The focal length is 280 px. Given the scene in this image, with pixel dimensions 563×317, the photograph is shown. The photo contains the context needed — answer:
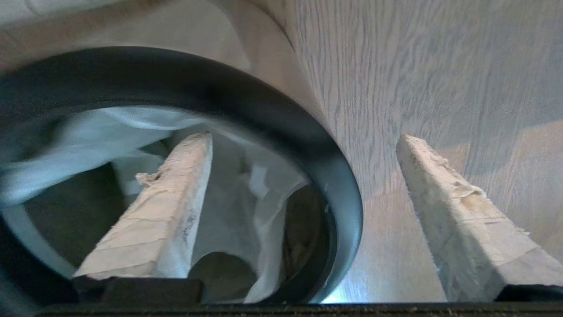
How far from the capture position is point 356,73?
47.1cm

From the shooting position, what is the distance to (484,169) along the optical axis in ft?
2.015

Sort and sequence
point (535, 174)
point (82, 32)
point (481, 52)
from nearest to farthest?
1. point (82, 32)
2. point (481, 52)
3. point (535, 174)

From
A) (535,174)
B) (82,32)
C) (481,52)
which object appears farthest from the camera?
(535,174)

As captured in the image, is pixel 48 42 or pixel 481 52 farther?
pixel 481 52

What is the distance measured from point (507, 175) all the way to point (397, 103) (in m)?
0.355

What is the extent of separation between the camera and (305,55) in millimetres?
444

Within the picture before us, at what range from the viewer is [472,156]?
591mm

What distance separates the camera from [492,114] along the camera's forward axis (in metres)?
0.549

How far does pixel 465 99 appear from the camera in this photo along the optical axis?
1.721 ft

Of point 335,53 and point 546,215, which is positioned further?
point 546,215

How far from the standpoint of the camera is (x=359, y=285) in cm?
76.3

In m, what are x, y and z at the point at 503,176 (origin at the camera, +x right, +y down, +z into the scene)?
(0.498, 0.038, 0.633)

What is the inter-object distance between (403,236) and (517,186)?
0.943ft

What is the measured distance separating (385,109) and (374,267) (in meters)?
0.434

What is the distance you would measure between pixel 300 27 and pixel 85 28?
0.991 ft

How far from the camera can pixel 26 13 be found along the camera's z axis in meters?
0.374

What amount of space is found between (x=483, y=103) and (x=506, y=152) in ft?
0.490

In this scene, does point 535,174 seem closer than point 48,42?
No

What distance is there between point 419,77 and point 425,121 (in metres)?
0.088

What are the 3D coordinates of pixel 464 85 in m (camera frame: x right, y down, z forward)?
(0.329, -0.134, 0.511)

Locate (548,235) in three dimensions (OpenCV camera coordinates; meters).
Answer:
(0.733, 0.209, 0.776)

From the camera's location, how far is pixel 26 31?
15.12 inches
